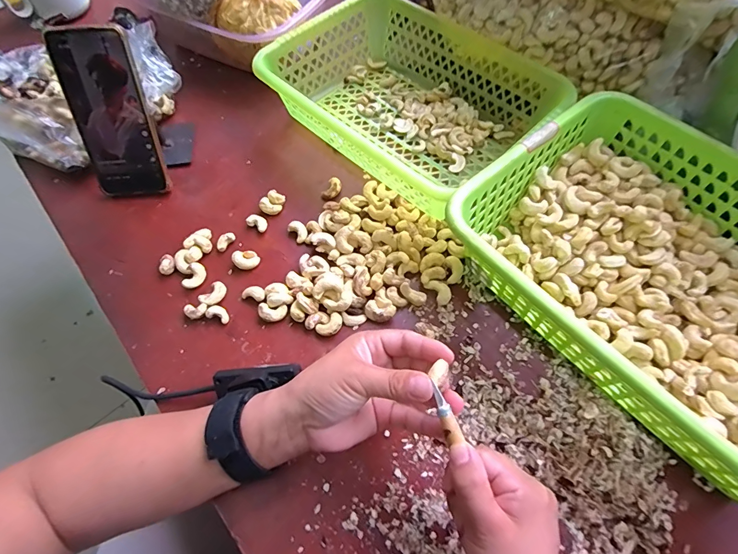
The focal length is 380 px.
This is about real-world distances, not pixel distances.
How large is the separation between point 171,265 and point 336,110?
0.305 m

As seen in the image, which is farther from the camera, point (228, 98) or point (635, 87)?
point (228, 98)

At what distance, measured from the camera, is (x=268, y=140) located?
0.514m

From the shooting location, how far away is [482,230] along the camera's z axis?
399 mm

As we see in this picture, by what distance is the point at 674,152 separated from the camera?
38.7cm

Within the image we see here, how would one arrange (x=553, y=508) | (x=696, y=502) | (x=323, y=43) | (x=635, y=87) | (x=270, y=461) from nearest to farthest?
1. (x=553, y=508)
2. (x=270, y=461)
3. (x=696, y=502)
4. (x=635, y=87)
5. (x=323, y=43)

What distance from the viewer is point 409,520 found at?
29.6 cm

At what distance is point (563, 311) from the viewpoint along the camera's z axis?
28.2 cm

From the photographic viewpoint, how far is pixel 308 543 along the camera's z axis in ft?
0.951

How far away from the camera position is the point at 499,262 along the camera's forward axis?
0.305 meters

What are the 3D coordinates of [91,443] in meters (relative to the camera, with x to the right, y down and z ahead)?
(-0.203, 0.122, 0.279)

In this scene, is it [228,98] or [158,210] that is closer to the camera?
[158,210]

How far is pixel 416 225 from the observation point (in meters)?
0.426

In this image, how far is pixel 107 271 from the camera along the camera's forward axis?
40.7 centimetres

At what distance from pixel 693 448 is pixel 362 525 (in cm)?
25.3

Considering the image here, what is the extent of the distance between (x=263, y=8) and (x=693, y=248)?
0.573 meters

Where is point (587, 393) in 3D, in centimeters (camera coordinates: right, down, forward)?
(19.3, 10.3, 33.7)

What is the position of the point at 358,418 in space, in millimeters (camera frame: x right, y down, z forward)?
(-8, 102, 277)

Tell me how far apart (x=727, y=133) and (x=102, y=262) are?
2.138 ft

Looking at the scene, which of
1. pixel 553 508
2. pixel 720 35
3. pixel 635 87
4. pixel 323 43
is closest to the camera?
pixel 553 508

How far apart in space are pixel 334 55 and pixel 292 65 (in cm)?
7.4

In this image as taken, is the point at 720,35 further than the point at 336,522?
Yes

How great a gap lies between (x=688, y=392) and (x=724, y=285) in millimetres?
126
